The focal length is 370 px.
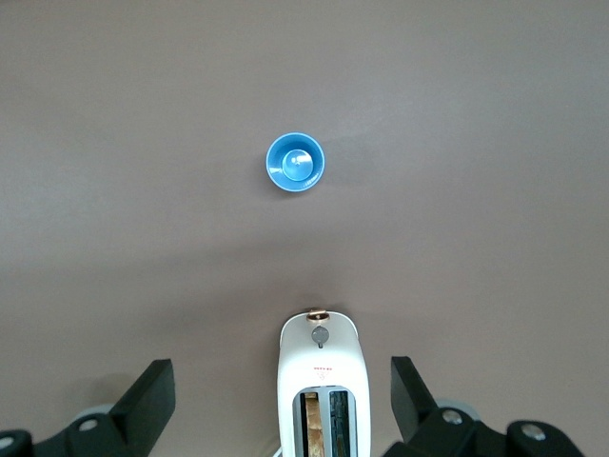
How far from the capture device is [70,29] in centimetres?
60.0

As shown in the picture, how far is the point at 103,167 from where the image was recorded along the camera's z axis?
2.076 feet

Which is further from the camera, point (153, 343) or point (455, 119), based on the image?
point (153, 343)

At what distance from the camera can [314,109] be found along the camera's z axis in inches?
24.18

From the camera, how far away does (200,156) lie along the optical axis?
626mm

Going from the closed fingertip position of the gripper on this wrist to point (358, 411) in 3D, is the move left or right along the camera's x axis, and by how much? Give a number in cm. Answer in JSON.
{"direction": "right", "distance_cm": 8.2}

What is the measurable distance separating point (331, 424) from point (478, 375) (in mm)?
315

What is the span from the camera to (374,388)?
680mm

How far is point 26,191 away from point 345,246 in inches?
22.47

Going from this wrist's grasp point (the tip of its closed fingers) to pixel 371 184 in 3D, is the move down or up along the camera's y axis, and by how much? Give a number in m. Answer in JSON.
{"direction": "up", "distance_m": 0.138}

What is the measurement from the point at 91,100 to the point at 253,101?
0.275 m

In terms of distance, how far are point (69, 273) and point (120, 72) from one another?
1.200 ft

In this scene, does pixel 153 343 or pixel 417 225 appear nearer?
pixel 417 225

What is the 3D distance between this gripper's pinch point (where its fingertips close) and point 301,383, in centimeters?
37.0

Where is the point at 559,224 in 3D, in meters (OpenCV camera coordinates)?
(0.432, -0.010, 0.626)

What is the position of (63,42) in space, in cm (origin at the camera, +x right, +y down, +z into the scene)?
(-40.3, -31.0, 60.3)

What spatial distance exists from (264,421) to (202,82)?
0.622 m

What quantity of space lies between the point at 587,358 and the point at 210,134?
777 mm

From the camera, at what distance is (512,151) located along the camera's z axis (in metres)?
0.612

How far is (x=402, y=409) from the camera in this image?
138 millimetres

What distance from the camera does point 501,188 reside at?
24.44 inches

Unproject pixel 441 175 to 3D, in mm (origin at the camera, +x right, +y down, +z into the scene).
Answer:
(227, -92, 622)

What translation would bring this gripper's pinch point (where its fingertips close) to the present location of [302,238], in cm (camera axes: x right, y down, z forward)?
(0.2, -4.5, 47.8)

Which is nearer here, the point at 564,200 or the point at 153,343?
the point at 564,200

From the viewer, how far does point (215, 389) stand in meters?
0.688
